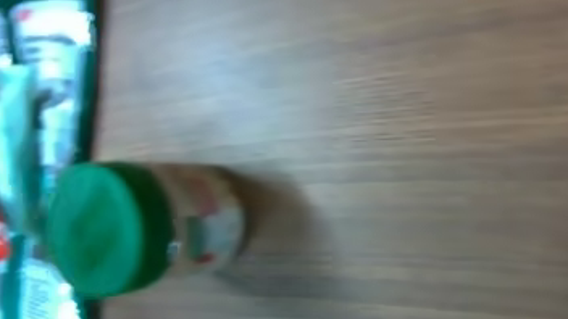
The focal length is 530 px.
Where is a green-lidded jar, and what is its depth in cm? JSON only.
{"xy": [144, 219], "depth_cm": 23.6}
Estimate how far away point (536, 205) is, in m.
0.24
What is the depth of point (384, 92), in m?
0.27
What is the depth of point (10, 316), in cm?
39.0
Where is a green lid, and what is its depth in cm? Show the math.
Position in the image: (108, 219)
Edges: (109, 163), (109, 295)
Apparent span = 295 - 163 = 132 px
Actual span ≈ 6.2 cm
Depth = focal length * actual span / apparent span = 530 * 6.2 / 132 = 24.9 cm
